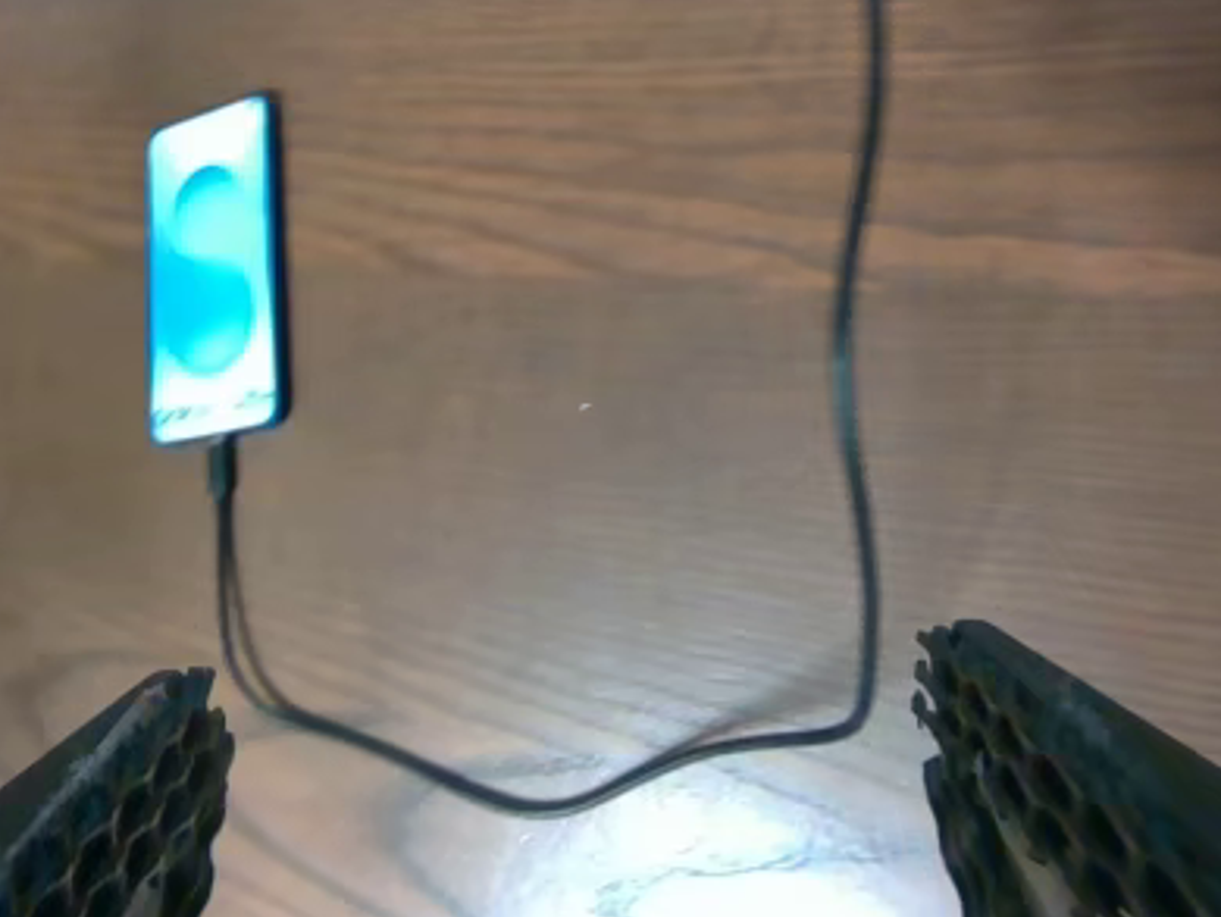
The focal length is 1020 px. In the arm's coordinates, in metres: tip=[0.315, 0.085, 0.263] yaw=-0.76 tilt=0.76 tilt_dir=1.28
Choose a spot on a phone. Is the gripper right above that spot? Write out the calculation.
Phone: pixel (214, 151)
Spot straight below the gripper: (856, 641)
Gap right in the image ~ -0.277 m
Gap up in the image ~ 0.217 m
Image right, in the arm's axes = (cos(yaw), sin(yaw)) = (cos(-0.76), sin(-0.76)) = (0.725, -0.689)
Image up, in the arm's axes = (-sin(yaw), cos(yaw)) = (0.689, 0.725)
Move = gap right * image right + gap up * image up = -0.277 * (0.725, -0.689) + 0.217 * (0.689, 0.725) = (-0.051, 0.348) m
Goal = tip + move = (0.315, 0.085) + (-0.051, 0.348) = (0.264, 0.433) m
Length of the move = sqrt((-0.051)**2 + 0.348**2) = 0.352 m
Lined up (within 0.02 m)? 0.352 >= 0.02, so no
